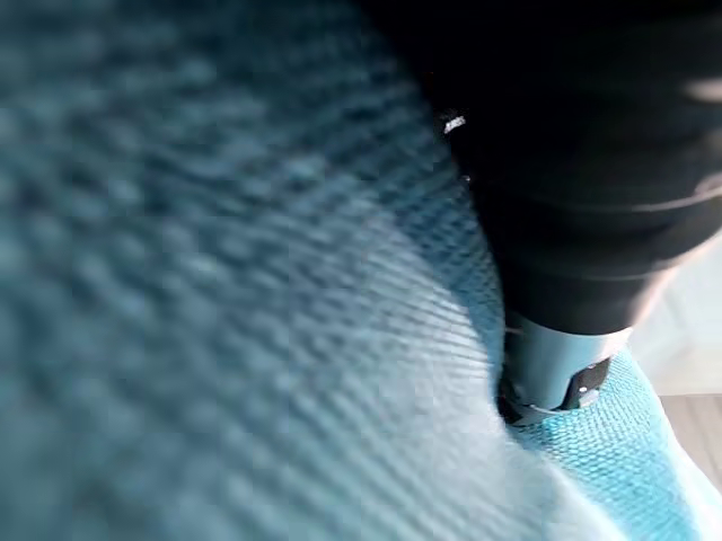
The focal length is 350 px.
1. Judge whether point (282, 362) lies more than 9.1 centimeters away from the camera.
1) No 2) Yes
1
2. How far back from the lens is point (572, 215)?
1) 10 centimeters 2) 16 centimeters 3) 4 centimeters 4) 6 centimeters
4
3. What's the z-distance of point (95, 32) from the camera?
1) 6 centimeters 2) 3 centimeters 3) 11 centimeters
2
4. How far away from the viewer does point (460, 227) sit?
1) 10 centimeters 2) 6 centimeters 3) 26 centimeters 4) 16 centimeters
2
5. From the camera's point of view, how much farther is point (470, 189) than point (231, 433)?
1) 1 centimeter 2) 7 centimeters 3) 2 centimeters 4) 3 centimeters
4
6. Measure how far point (460, 227) and point (572, 215) are from each other.
1) 4 centimeters 2) 2 centimeters 3) 9 centimeters
2
